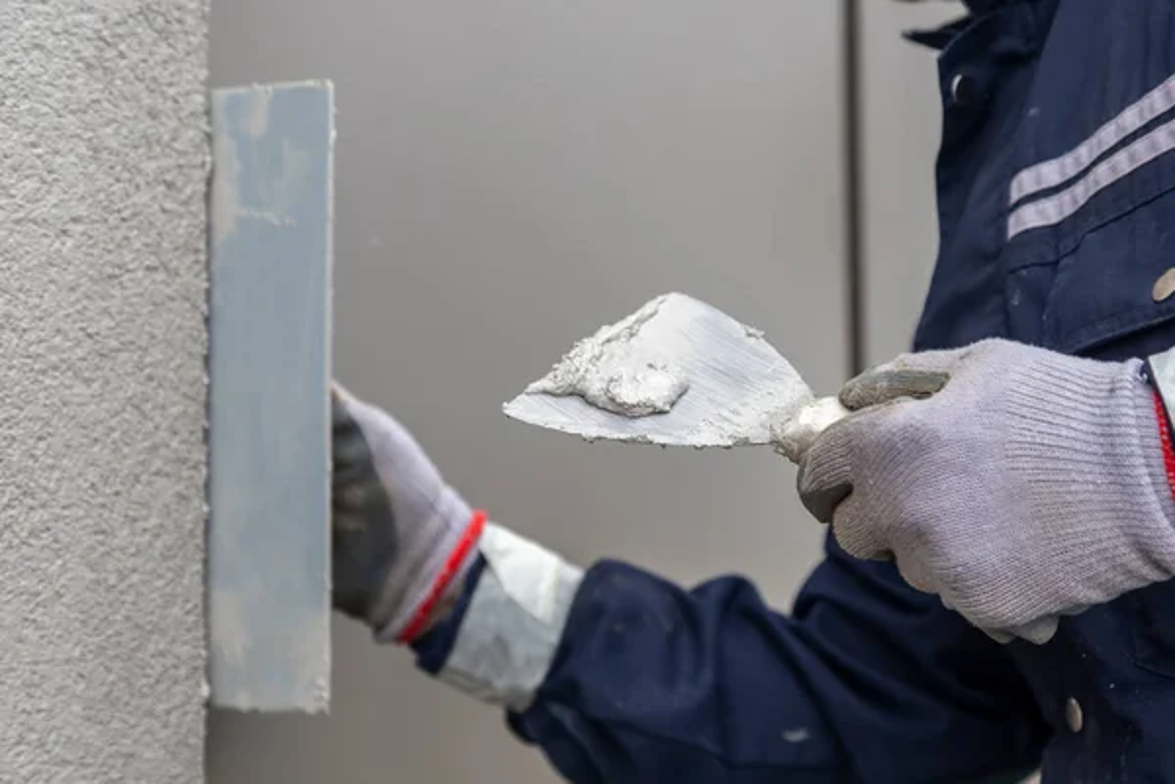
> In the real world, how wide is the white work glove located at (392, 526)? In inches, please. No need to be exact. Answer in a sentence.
The true width of the white work glove located at (392, 526) is 4 inches.
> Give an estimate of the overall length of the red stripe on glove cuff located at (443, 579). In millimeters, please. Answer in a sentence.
Judging from the image, the red stripe on glove cuff located at (443, 579) is about 99 millimeters long.
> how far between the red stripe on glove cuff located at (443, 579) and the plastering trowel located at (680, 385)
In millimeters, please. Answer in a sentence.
The segment joining the red stripe on glove cuff located at (443, 579) and the plastering trowel located at (680, 385) has a length of 274 millimeters.
